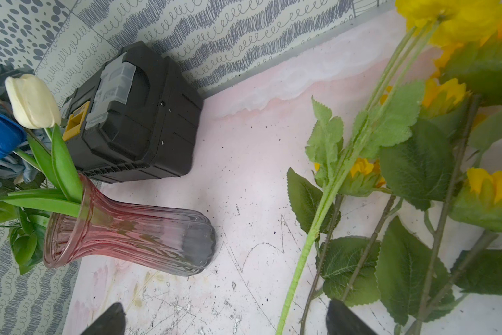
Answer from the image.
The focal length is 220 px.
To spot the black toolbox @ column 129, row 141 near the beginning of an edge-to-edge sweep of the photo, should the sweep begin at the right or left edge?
left
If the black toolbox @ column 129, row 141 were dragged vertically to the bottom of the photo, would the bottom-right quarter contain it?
no
